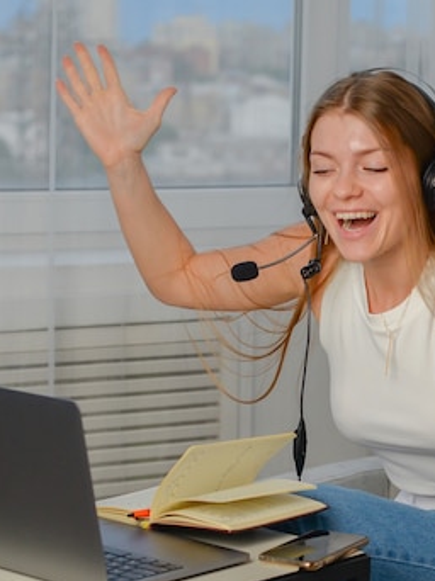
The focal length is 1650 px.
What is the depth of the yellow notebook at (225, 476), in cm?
165.2
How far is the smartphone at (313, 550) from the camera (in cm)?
156.9
